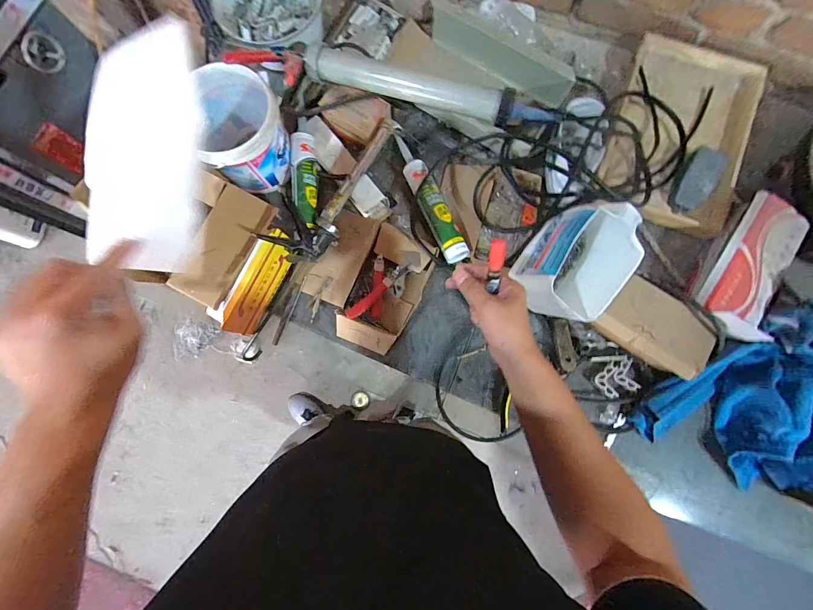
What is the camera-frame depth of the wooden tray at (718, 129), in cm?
70.4
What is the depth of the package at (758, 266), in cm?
62.1
